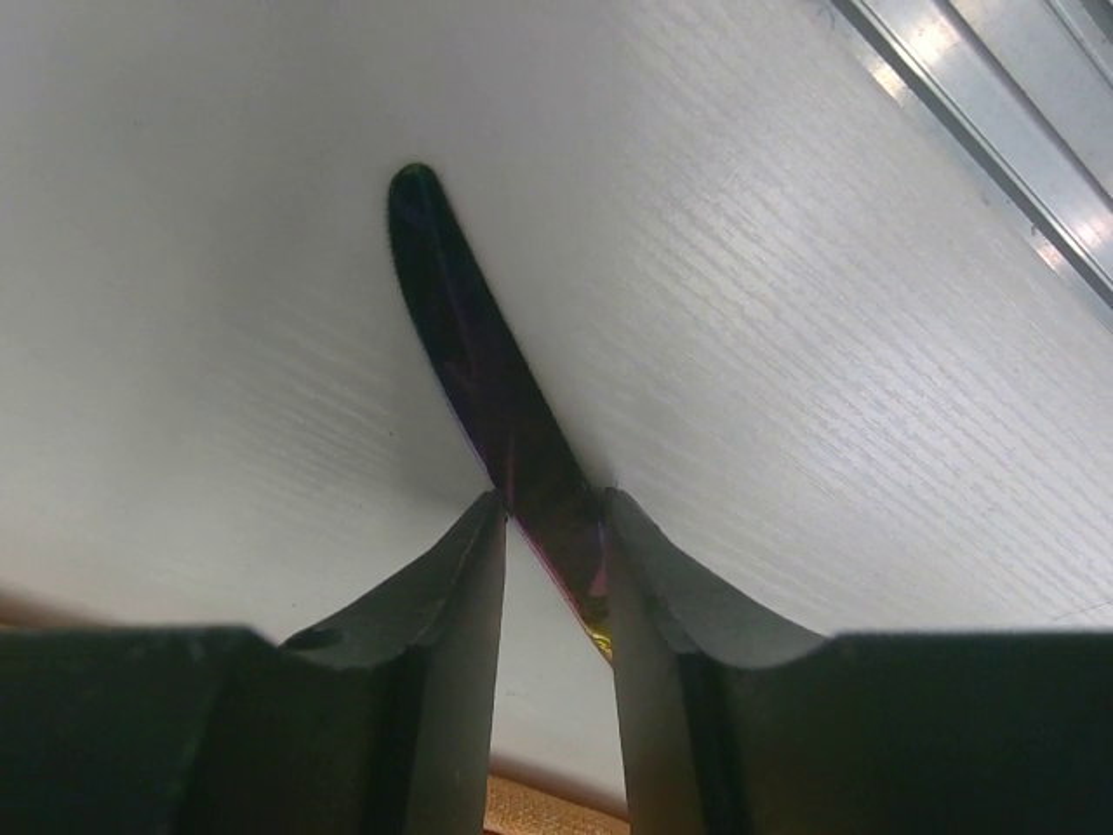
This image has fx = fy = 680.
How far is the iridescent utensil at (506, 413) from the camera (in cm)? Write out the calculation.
Actual size ≈ 1.7 cm
Edges: (467, 433), (542, 395)
Size in pixels = √((542 − 467)² + (433 − 395)²) = 84 px
Distance from the camera = focal length × actual size / size in pixels = 680 × 1.7 / 84 = 13.8 cm
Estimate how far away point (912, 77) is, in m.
0.10
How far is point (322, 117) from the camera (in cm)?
10.5
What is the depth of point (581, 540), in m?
0.15
